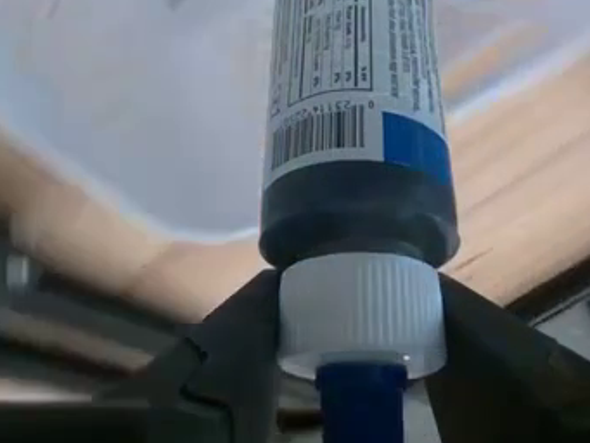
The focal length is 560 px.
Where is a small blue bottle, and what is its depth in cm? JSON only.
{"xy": [353, 71], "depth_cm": 10.0}
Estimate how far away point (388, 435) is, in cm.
7.9
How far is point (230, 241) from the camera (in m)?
0.288
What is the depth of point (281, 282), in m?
0.092
